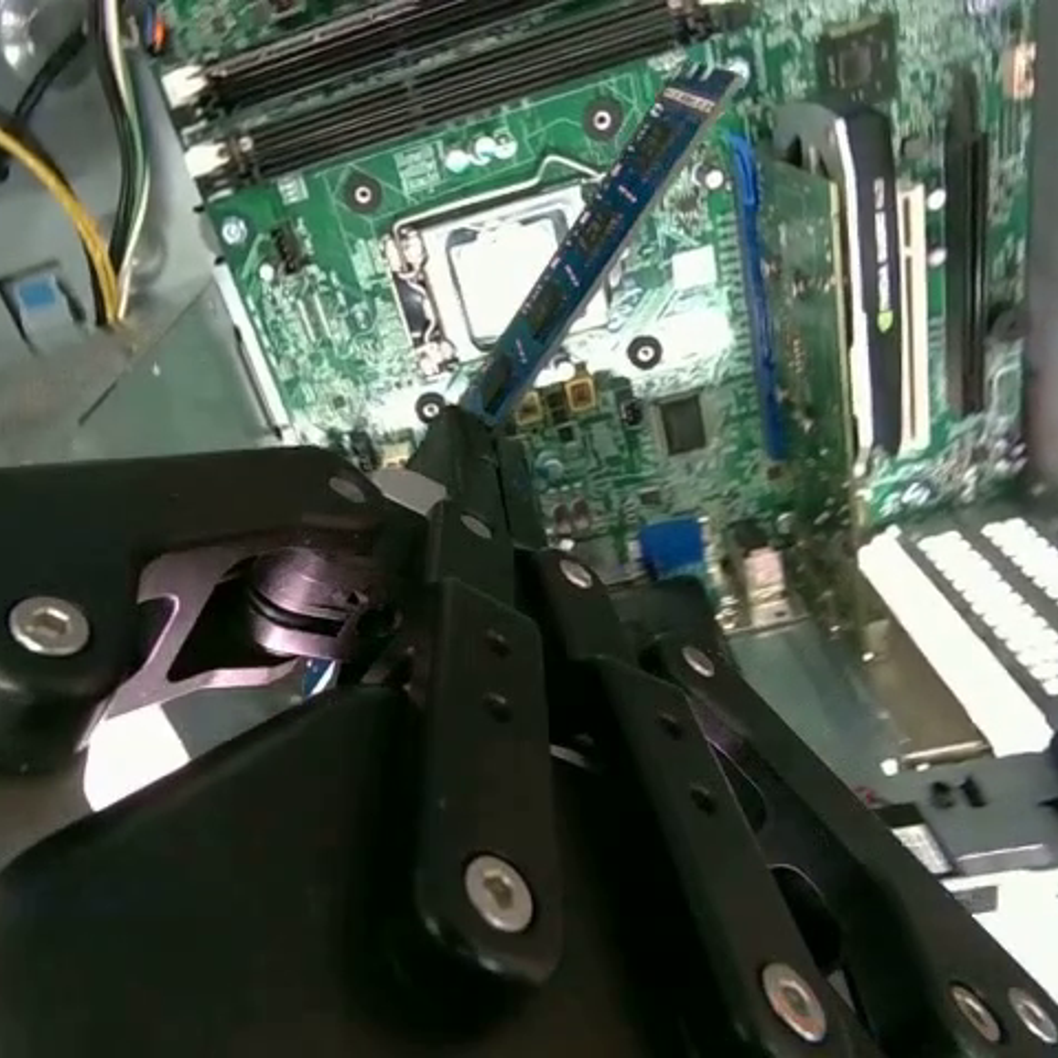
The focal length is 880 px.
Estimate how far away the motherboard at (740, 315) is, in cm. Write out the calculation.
Real size: about 25.4 cm
Edge pixels: (239, 315), (1023, 315)
Size in the image = 1023 - 239 = 784 px
Depth = focal length * real size / size in the image = 880 * 25.4 / 784 = 28.5 cm
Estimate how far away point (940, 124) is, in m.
0.25
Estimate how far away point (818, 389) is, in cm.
24.0
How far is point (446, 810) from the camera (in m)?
0.07
